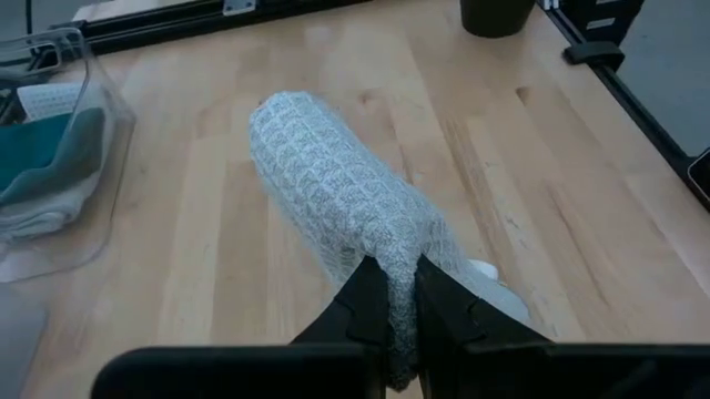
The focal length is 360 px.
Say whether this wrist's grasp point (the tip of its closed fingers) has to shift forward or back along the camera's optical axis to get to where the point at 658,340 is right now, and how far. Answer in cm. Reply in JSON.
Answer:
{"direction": "forward", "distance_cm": 13.5}

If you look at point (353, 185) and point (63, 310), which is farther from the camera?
point (63, 310)

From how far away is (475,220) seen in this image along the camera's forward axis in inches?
12.40

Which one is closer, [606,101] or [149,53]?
[606,101]

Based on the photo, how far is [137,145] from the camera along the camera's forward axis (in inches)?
16.85

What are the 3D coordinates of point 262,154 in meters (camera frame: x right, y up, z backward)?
(-0.033, 0.017, -0.123)

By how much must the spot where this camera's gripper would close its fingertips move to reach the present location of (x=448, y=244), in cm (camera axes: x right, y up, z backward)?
(1.8, 0.6, -0.2)

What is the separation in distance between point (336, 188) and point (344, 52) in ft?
1.397

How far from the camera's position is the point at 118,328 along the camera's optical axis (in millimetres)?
302

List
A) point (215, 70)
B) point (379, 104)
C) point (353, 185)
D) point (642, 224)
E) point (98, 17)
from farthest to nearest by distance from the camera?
1. point (98, 17)
2. point (215, 70)
3. point (379, 104)
4. point (642, 224)
5. point (353, 185)

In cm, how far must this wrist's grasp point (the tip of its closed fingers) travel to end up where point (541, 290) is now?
21.6

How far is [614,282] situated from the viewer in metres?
0.271

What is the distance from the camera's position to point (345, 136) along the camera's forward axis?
0.120m

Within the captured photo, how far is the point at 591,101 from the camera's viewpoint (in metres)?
0.375

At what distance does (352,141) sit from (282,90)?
14.39 inches

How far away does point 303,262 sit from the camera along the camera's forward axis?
0.315m

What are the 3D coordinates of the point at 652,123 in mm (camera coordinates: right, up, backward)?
(288, 78, -347)

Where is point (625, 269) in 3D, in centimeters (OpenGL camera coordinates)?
(20.6, -5.2, -27.4)

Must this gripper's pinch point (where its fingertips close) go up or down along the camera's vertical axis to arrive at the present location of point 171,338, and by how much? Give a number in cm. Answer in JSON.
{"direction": "down", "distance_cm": 9.2}

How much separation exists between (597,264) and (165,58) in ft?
1.958

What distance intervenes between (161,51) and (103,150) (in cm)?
21.9

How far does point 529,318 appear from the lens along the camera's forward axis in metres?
0.263

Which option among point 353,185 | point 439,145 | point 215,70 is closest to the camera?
point 353,185

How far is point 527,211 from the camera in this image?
31.3 centimetres

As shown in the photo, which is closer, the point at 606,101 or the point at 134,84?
the point at 606,101

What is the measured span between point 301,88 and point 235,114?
8.7 cm
